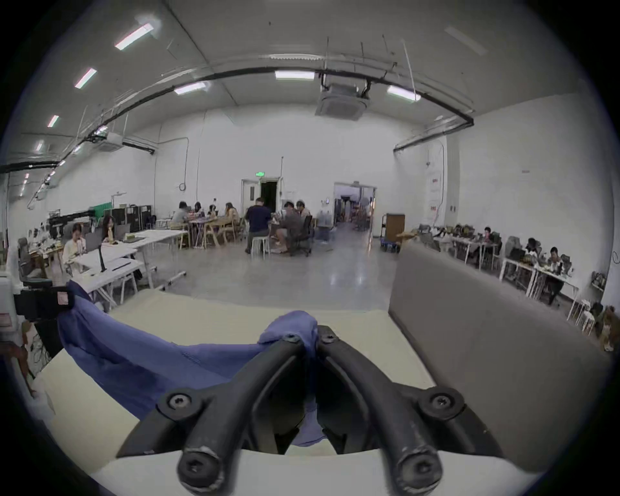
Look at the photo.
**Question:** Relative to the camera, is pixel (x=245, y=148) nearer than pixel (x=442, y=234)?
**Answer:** No

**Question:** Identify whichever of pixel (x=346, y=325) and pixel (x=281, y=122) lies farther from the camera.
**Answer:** pixel (x=281, y=122)

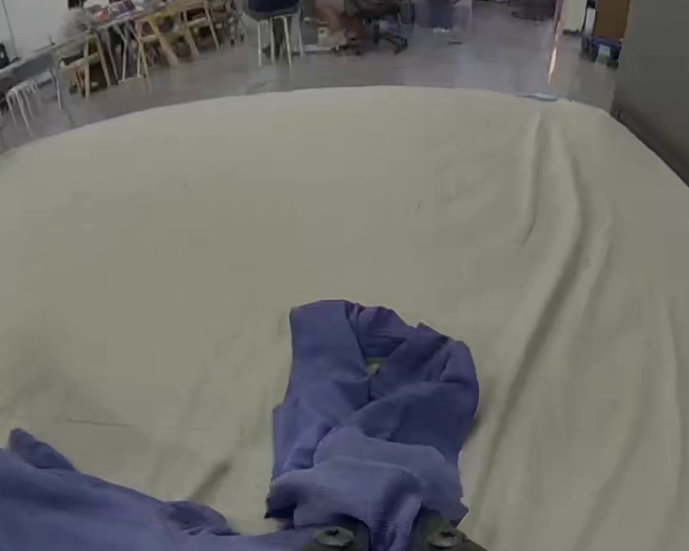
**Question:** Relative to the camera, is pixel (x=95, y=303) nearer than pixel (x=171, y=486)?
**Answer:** No

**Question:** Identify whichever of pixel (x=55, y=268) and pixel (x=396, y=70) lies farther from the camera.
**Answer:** pixel (x=396, y=70)

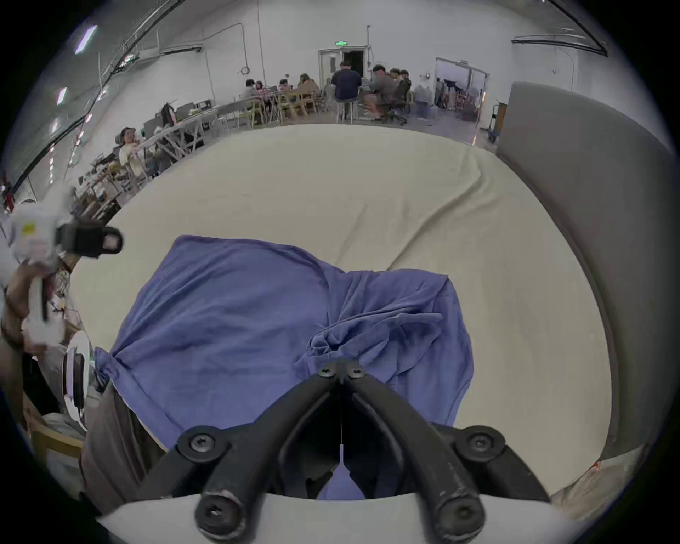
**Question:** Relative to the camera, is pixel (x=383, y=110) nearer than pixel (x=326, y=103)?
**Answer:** Yes

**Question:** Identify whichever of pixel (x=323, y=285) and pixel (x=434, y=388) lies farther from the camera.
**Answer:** pixel (x=323, y=285)

